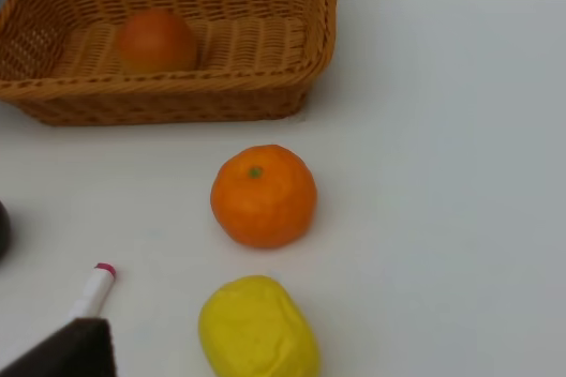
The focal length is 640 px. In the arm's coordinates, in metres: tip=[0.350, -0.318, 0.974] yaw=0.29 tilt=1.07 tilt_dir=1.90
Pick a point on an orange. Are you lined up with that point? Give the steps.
Orange: at (263, 196)
Going straight down, the gripper lands: below the picture
Error right in the picture: about -0.068 m
Error up in the picture: about 0.204 m
Picture right, in the arm's axes = (cos(yaw), sin(yaw)) = (cos(0.29), sin(0.29)) = (0.958, 0.286)
Picture up, in the arm's axes = (-sin(yaw), cos(yaw)) = (-0.286, 0.958)
Move = error right * picture right + error up * picture up = -0.068 * (0.958, 0.286) + 0.204 * (-0.286, 0.958) = (-0.123, 0.176) m
Target = tip + move = (0.350, -0.318) + (-0.123, 0.176) = (0.227, -0.142) m
Length of the move = sqrt((-0.123)^2 + 0.176^2) = 0.215 m
Lined up (within 0.02 m)? 0.215 >= 0.02, so no
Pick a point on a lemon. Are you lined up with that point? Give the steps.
Lemon: at (259, 343)
Going straight down, the gripper lands: below the picture
Error right in the picture: about -0.063 m
Error up in the picture: about 0.101 m
Picture right, in the arm's axes = (cos(yaw), sin(yaw)) = (cos(0.29), sin(0.29)) = (0.958, 0.286)
Picture up, in the arm's axes = (-sin(yaw), cos(yaw)) = (-0.286, 0.958)
Move = error right * picture right + error up * picture up = -0.063 * (0.958, 0.286) + 0.101 * (-0.286, 0.958) = (-0.089, 0.079) m
Target = tip + move = (0.350, -0.318) + (-0.089, 0.079) = (0.261, -0.239) m
Length of the move = sqrt((-0.089)^2 + 0.079^2) = 0.119 m
Lined up (within 0.02 m)? 0.119 >= 0.02, so no
